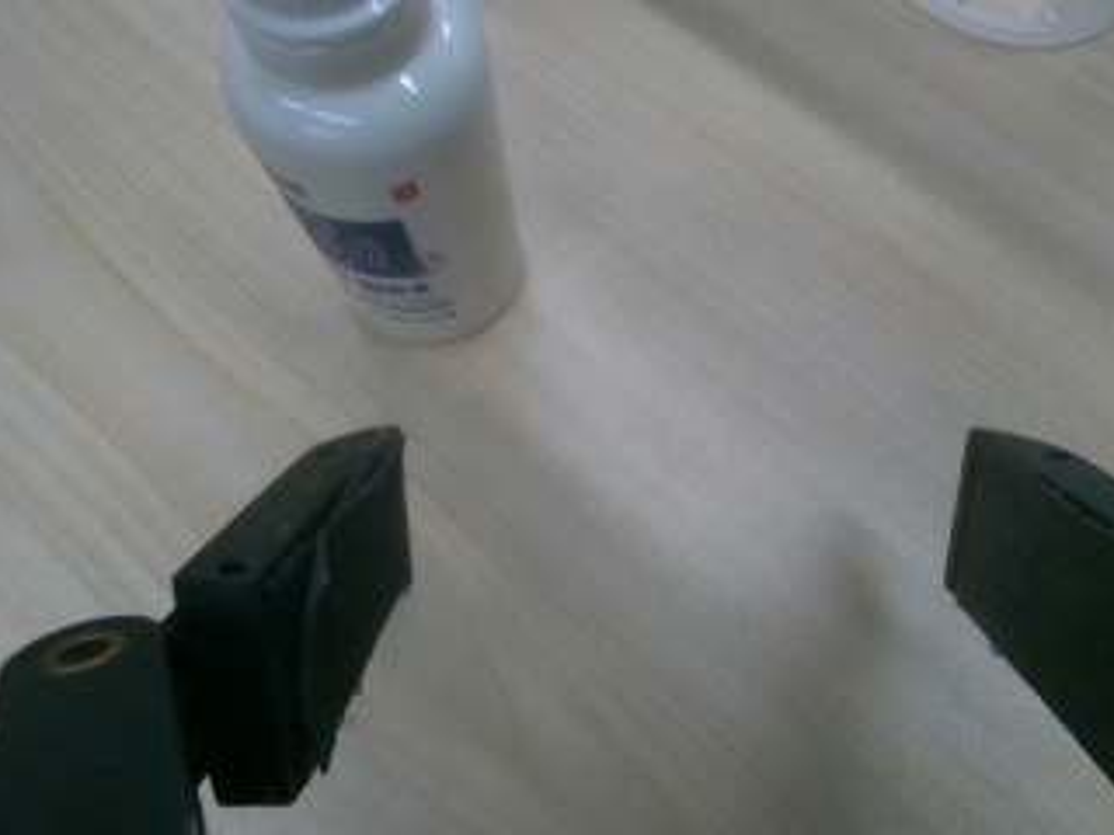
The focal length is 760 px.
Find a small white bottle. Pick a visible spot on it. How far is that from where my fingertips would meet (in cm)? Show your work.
Where the fingertips would meet: pixel (667, 461), depth ≈ 11.2 cm
Small white bottle: pixel (356, 78), depth ≈ 7.8 cm
Forward = object depth - fingertip depth = 7.8 - 11.2 = -3.4 cm
Right of the fingertips ≈ -3.5 cm
Down from the fingertips ≈ -4.1 cm
Straight-line distance = sqrt(forward^2 + right^2 + down^2) = sqrt((-3.4)^2 + (-3.5)^2 + (-4.1)^2) = 6.4 cm
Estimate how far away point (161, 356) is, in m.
0.129
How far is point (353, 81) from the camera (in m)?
0.078
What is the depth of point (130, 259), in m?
0.135
